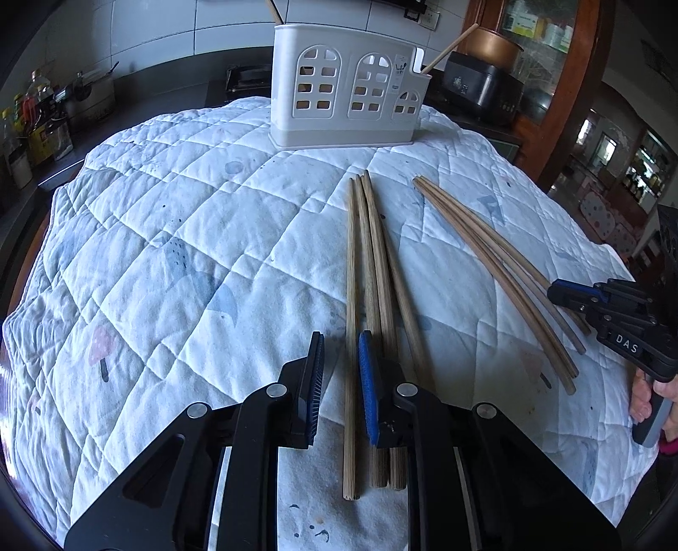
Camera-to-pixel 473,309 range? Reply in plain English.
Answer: The depth is 159 mm.
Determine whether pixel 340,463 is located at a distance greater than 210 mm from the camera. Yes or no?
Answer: no
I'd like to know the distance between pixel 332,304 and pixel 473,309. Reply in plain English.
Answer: 95 mm
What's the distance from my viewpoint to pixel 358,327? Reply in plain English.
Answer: It's 137 mm away.
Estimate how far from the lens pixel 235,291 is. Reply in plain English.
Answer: The camera is 142 mm from pixel 235,291.
